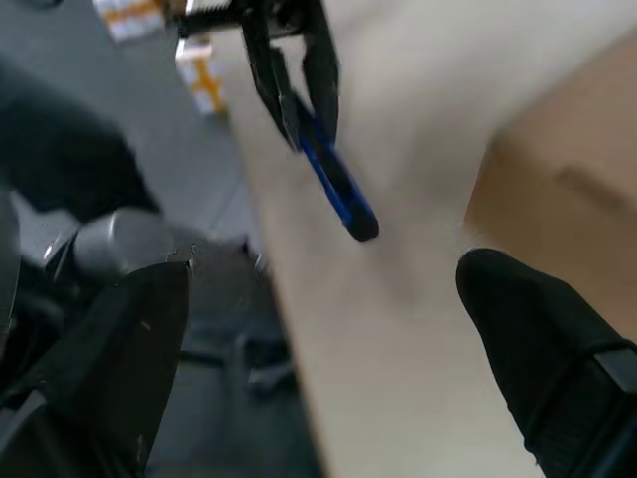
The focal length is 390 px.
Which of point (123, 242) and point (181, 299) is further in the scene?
point (123, 242)

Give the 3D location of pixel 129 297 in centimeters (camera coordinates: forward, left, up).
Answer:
(7.3, 3.4, -1.1)

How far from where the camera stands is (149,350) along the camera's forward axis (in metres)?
0.073

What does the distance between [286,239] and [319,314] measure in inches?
1.80

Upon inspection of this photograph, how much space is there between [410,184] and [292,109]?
0.075 m

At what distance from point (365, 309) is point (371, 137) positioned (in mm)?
108

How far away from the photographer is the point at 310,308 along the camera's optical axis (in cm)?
19.1

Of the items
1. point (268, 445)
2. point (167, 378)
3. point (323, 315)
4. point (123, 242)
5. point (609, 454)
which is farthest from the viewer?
point (268, 445)

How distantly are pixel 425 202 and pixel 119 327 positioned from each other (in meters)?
0.173

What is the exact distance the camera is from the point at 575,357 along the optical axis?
6.1cm

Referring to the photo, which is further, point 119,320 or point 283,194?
point 283,194

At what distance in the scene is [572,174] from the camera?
133mm

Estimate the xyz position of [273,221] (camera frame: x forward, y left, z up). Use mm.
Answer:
(218, 21, 9)

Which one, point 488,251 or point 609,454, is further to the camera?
point 488,251

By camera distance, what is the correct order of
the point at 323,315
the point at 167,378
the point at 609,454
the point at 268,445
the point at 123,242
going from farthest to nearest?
the point at 268,445 → the point at 123,242 → the point at 323,315 → the point at 167,378 → the point at 609,454

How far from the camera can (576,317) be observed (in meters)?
0.066

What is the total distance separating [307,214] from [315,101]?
0.196 feet

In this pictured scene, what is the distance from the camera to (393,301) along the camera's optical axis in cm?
18.5

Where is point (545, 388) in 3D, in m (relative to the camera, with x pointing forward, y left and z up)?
(0.066, -0.041, -0.026)

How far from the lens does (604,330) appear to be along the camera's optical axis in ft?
0.207

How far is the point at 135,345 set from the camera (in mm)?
67

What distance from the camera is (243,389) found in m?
0.831

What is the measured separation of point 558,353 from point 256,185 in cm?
19.1
